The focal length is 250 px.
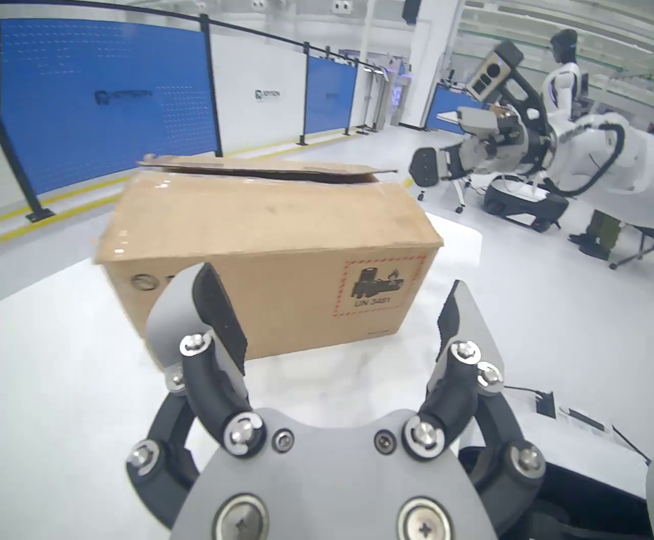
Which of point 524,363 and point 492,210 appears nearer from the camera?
point 524,363

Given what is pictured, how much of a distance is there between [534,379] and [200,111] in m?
2.967

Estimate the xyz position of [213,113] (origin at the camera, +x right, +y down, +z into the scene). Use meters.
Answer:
(-1.081, -1.411, 2.137)

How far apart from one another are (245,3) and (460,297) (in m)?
6.479

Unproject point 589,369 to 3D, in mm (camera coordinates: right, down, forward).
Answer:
(1330, 517, 1157)

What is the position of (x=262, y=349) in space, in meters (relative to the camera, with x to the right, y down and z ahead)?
(-0.082, 0.094, 0.287)

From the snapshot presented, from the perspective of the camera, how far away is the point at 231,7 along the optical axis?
396.8cm

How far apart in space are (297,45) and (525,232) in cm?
305.8

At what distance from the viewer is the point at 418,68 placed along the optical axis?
456.4 cm

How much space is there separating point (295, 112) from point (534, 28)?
5.043 meters

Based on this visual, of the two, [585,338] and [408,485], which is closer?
[408,485]

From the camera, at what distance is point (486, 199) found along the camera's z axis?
7.944 ft

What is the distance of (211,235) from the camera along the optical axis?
203mm

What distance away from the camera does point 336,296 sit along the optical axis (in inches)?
10.20

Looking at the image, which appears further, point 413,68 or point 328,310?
point 413,68

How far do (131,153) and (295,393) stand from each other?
7.610 feet

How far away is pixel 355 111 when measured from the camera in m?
4.207

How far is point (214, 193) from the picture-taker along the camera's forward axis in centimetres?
24.6

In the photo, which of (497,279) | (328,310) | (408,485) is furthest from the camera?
(497,279)

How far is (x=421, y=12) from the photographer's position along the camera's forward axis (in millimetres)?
4005

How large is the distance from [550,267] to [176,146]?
319.7cm

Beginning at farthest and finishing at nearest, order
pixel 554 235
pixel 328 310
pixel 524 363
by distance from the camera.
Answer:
1. pixel 554 235
2. pixel 524 363
3. pixel 328 310

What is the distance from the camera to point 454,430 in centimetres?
6.3
